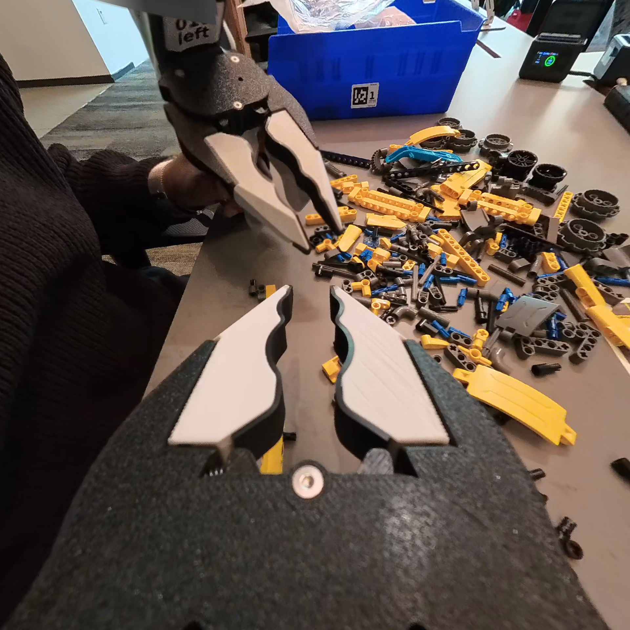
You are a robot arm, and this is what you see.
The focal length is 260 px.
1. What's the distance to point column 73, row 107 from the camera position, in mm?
approx. 2602 mm
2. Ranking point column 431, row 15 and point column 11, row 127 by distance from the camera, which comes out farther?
point column 431, row 15
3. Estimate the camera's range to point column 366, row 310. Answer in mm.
approx. 112 mm
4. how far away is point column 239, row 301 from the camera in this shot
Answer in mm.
approx. 234 mm
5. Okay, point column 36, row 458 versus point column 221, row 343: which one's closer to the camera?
point column 221, row 343
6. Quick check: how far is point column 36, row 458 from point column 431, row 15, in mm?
approx. 796 mm
